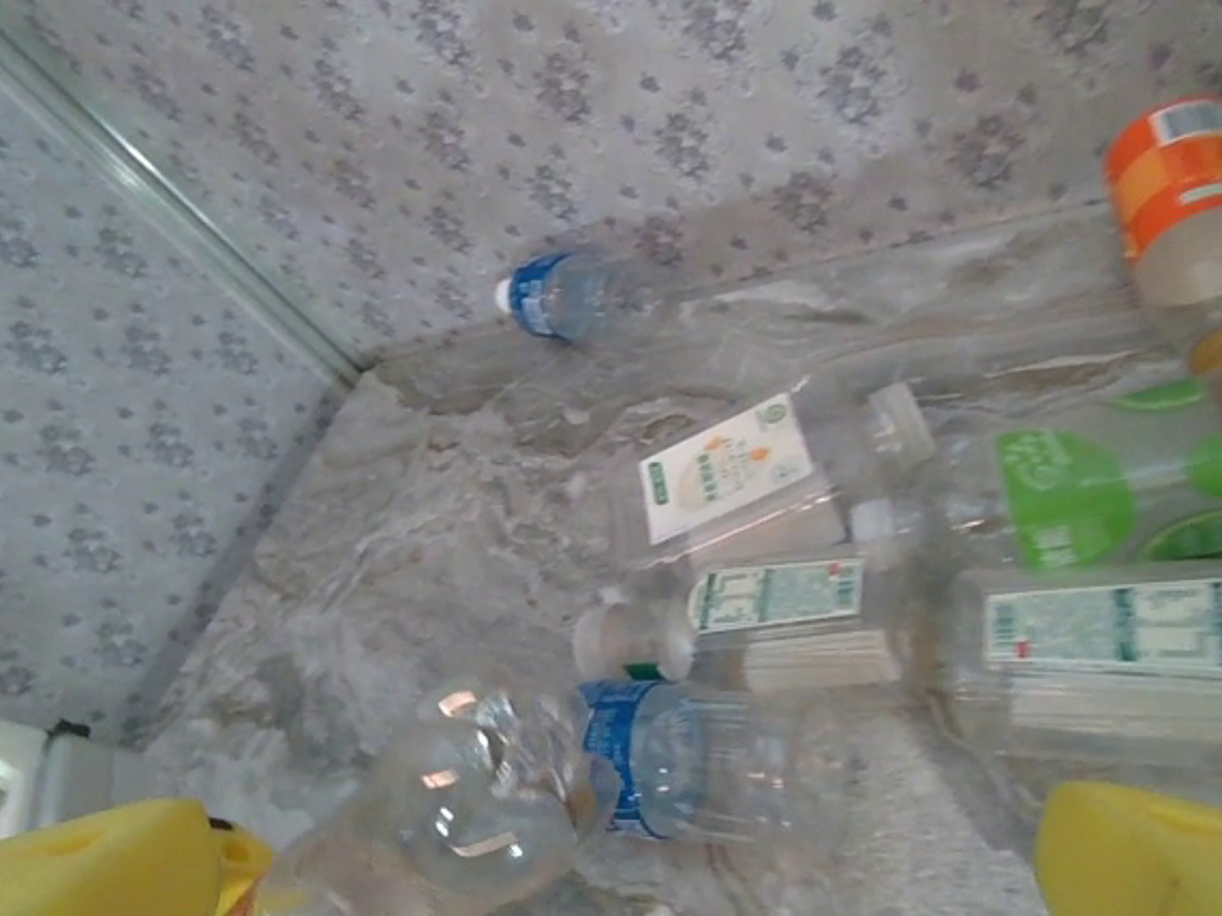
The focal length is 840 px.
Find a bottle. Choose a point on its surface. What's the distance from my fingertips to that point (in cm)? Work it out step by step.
Where the fingertips would meet: pixel (626, 831), depth ≈ 9.3 cm
Bottle: pixel (574, 294), depth ≈ 63.0 cm
Ahead = object depth - fingertip depth = 63.0 - 9.3 = 53.7 cm
Right of the fingertips ≈ -3.3 cm
Down from the fingertips ≈ -20.2 cm
Straight-line distance = sqrt(ahead^2 + right^2 + down^2) = sqrt(53.7^2 + (-3.3)^2 + (-20.2)^2) = 57.5 cm
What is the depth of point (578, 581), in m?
0.506
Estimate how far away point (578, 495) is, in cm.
55.3
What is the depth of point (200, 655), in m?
0.702
